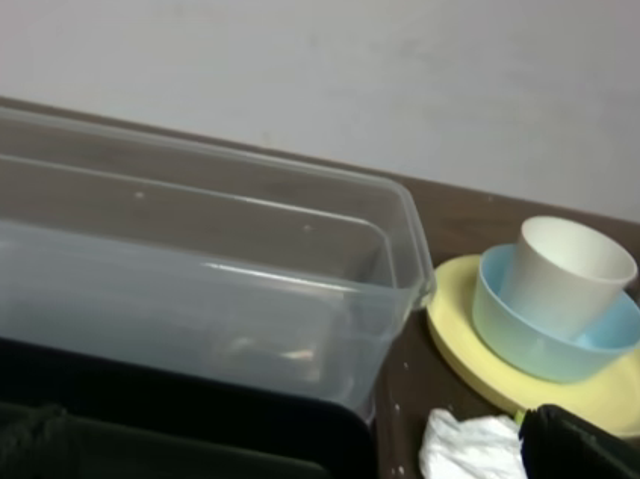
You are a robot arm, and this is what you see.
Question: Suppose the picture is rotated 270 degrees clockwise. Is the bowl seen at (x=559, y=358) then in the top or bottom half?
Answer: Top

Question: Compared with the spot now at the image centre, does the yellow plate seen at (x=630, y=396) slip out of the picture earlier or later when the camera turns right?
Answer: Later

